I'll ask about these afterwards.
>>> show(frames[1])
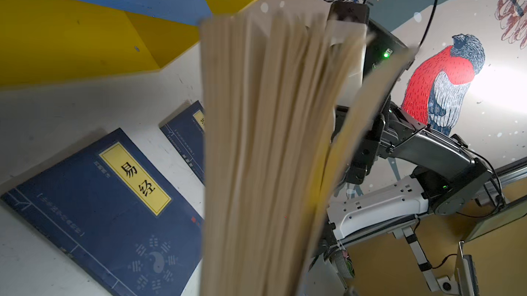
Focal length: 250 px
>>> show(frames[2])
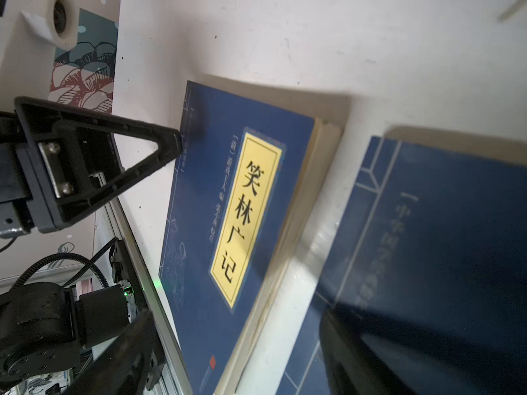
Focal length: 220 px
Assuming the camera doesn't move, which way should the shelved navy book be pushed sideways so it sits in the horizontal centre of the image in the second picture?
left

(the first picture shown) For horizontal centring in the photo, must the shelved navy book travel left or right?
right

